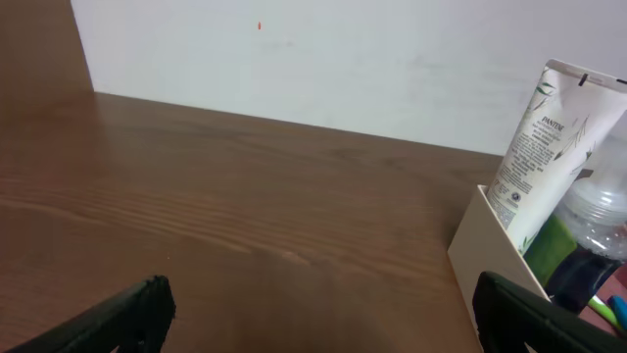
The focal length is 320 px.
Where's the bottle at pixel (598, 212) relative to the claw, left or right?
A: left
B: right
-> B
How far is the tube at pixel (539, 147) laterally from where the fingertips are?
A: 0.175 metres to the left
B: 0.175 metres to the right
-> B
How far is the bottle at pixel (598, 212) in front of your fingers, counting only the gripper's forward direction?
A: 0.237 metres
B: 0.137 metres
-> B
Need depth of the tube at pixel (539, 147) from the camera.
A: 0.488 metres
B: 0.247 metres
C: 0.963 metres
D: 0.125 metres
-> B
